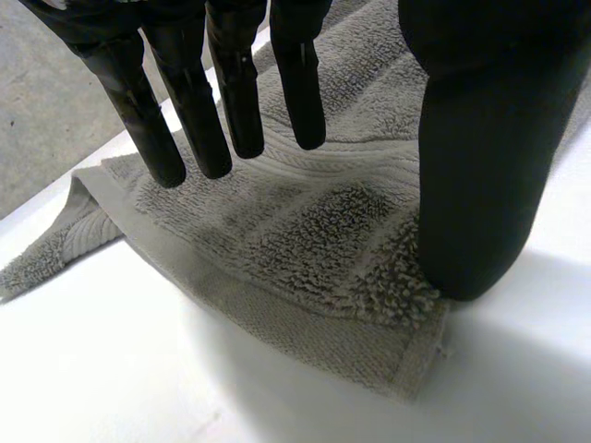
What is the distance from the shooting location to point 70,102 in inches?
23.12

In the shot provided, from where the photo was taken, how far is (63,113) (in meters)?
0.585

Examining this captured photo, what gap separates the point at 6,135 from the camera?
0.549 meters

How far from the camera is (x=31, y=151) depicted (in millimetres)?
572

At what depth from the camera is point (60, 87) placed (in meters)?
0.574

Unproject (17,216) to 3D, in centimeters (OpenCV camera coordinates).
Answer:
(-41.7, -1.2, 53.7)

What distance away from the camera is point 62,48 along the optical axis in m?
0.566

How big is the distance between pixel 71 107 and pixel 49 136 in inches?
2.30

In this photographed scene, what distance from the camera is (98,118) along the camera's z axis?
2.019 ft

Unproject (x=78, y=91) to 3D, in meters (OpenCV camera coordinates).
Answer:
(-0.358, -0.218, 0.590)

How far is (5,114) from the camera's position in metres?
0.543

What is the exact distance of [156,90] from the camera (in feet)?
2.155

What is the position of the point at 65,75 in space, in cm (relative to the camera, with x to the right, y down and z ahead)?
(-37.0, -24.0, 57.5)
